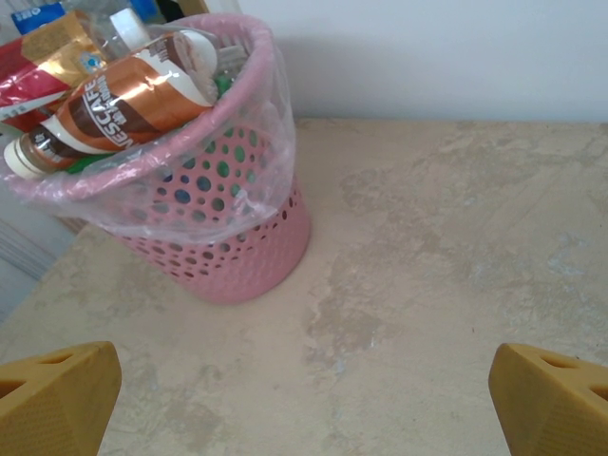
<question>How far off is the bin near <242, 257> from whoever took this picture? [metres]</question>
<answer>Approx. 0.386 metres.</answer>
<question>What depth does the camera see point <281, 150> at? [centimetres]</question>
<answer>Approx. 32.5 centimetres.</answer>
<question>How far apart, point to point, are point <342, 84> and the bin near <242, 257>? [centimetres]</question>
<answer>Approx. 37.8 centimetres.</answer>
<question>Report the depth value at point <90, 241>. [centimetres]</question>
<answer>Approx. 64.7 centimetres.</answer>
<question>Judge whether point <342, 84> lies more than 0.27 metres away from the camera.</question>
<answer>Yes.</answer>
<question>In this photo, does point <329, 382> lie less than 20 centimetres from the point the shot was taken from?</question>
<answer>No.</answer>
